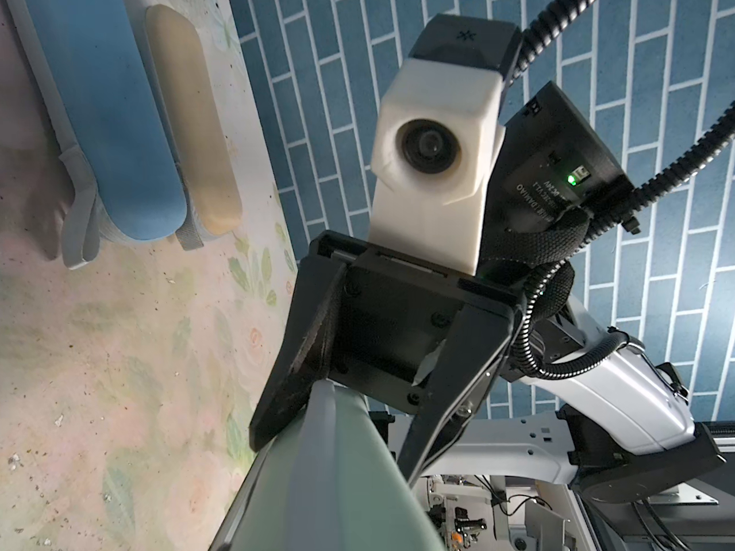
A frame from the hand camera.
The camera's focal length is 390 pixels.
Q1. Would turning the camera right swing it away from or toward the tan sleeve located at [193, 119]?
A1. Away from.

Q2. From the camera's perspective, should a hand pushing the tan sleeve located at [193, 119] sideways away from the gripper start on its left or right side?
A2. Right.

